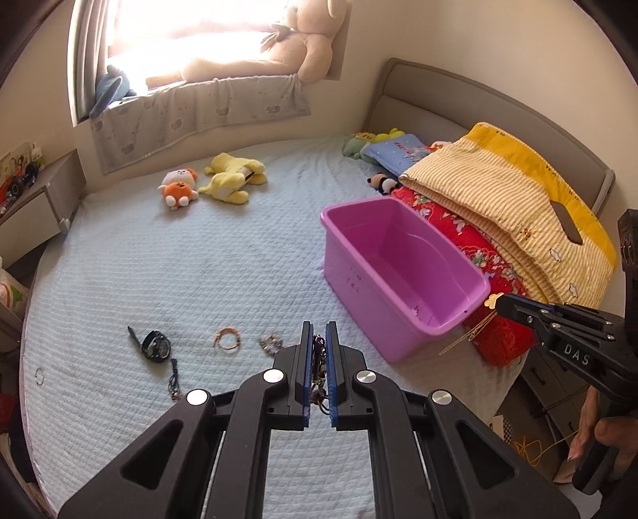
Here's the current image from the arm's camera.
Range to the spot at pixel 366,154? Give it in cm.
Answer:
113.7 cm
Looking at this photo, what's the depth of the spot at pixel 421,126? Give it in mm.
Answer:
1095 mm
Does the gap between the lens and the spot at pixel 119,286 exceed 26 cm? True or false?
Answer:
true
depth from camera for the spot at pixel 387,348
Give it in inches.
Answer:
18.4 in
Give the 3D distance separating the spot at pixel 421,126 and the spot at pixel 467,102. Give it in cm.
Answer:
31.4 cm
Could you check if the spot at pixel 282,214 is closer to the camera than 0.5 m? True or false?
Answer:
false
